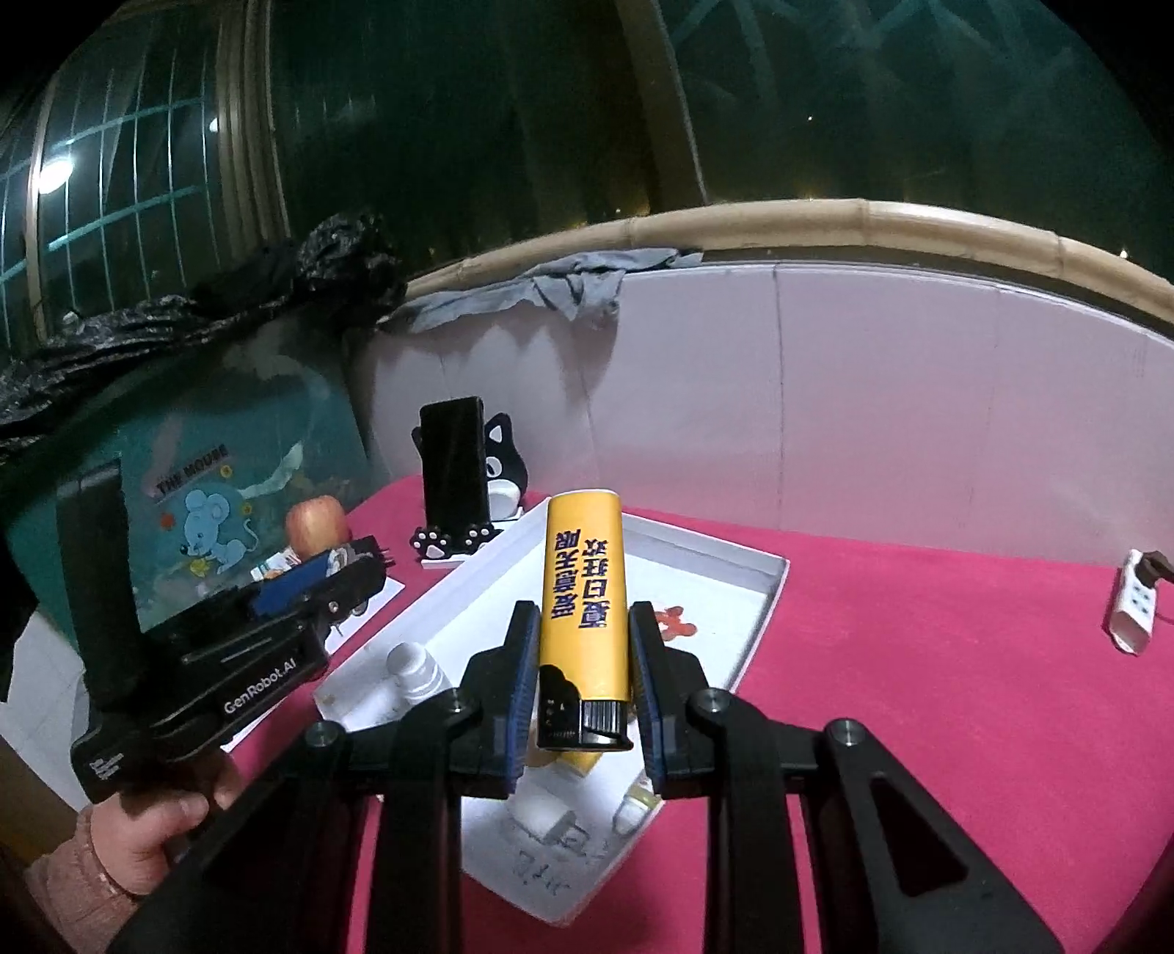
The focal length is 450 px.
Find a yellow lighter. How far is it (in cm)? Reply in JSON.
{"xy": [585, 693], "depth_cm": 9.7}
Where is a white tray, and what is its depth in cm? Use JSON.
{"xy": [727, 588], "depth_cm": 36.5}
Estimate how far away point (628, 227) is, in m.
0.370
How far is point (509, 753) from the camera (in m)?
0.067
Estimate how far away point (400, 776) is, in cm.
5.5
